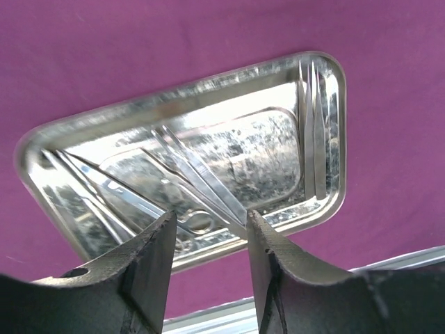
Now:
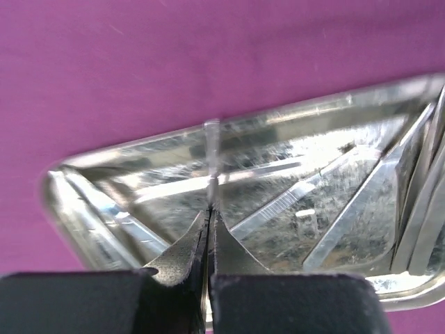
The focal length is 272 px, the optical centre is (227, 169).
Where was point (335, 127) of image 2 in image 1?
[250, 91]
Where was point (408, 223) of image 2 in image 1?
[304, 157]
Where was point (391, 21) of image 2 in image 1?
[275, 19]
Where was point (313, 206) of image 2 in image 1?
[243, 152]
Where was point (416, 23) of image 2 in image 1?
[289, 20]
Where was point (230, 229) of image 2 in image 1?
[183, 179]
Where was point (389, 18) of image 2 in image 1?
[273, 16]
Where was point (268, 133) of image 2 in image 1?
[204, 97]
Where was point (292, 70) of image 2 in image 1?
[217, 51]
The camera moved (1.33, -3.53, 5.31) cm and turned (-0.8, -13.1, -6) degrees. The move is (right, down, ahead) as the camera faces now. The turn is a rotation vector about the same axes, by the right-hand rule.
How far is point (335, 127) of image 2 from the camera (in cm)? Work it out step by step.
Match in image 1: (250, 91)
Lens distortion: small
Corrected for the turn = (250, 91) rotated by (0.8, 13.1, 6) degrees = (324, 89)
Parallax in y = 89 - 127 = -38 px
Pixels from centre = 89 - 169 = -80 px
Depth = (focal length * move down - pixels from centre * move ahead) / parallax = (272 * (-3.53) - (-80) * 5.31) / (-38) = (-960.16 - (-424.8)) / (-38) = -535.36 / (-38) = 14.1 cm
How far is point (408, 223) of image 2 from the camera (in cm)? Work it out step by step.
Match in image 1: (304, 157)
Lens distortion: small
Corrected for the turn = (304, 157) rotated by (0.8, 13.1, 6) degrees = (378, 164)
Parallax in y = 164 - 223 = -59 px
Pixels from centre = 164 - 169 = -5 px
Depth = (focal length * move down - pixels from centre * move ahead) / parallax = (272 * (-3.53) - (-5) * 5.31) / (-59) = (-960.16 - (-26.55)) / (-59) = -933.61 / (-59) = 15.8 cm
